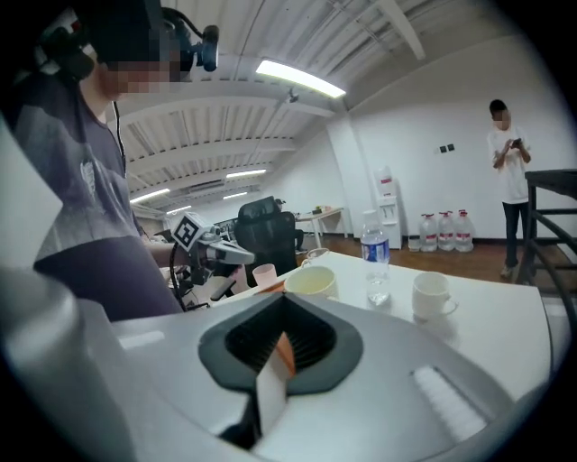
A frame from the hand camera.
Q: How far back from the lens is the pink cup @ (264,274)?
A: 423 mm.
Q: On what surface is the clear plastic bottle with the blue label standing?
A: On the white table
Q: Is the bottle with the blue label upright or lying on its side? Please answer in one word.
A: Upright
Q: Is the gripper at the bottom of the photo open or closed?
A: The gripper's state cannot be clearly determined from this view.
